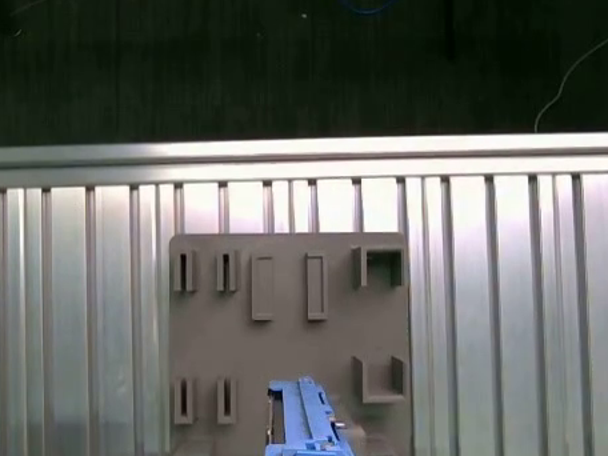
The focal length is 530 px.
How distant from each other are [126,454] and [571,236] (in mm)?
442

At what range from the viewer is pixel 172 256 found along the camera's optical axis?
440 mm

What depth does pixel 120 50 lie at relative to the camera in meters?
1.314

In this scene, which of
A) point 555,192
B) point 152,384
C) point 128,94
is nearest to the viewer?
point 152,384

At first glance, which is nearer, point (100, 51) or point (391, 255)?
point (391, 255)

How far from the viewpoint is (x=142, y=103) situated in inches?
51.36

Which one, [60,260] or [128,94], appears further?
[128,94]

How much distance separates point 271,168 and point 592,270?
303 millimetres

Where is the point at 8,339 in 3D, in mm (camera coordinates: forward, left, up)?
(444, 261, -98)

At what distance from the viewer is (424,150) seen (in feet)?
1.586

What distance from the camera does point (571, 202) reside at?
0.489 meters

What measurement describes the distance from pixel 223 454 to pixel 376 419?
136mm

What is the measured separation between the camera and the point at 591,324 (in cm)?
47.9

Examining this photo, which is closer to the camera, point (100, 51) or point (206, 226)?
point (206, 226)

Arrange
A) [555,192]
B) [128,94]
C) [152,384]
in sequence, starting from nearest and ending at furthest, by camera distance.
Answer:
[152,384]
[555,192]
[128,94]

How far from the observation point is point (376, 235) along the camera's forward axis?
46.6cm

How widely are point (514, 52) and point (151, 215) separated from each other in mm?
1195

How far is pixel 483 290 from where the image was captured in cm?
47.6

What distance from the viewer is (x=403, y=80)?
1.344 metres

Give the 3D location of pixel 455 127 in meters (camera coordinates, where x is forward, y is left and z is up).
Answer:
(1.340, -0.371, 0.245)

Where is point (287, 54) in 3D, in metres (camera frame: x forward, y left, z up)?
(1.336, 0.043, 0.427)

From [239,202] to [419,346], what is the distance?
0.204 meters

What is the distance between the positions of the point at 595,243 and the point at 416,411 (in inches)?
8.72
